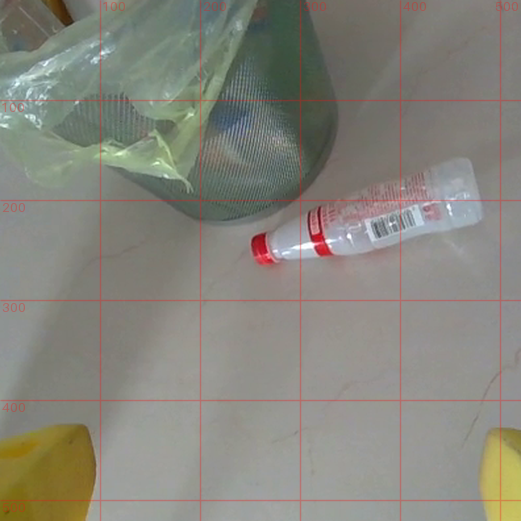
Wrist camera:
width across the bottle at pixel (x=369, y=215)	5.0 cm
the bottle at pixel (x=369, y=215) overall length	20.2 cm
